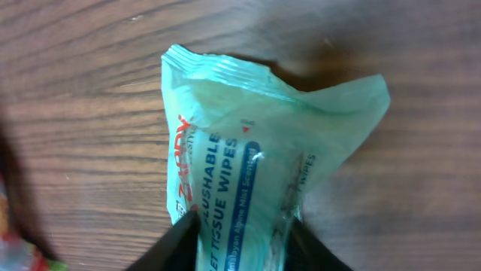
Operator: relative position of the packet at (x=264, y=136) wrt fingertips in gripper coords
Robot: 0.9 cm right, then 3.8 cm up, then 0.1 cm back
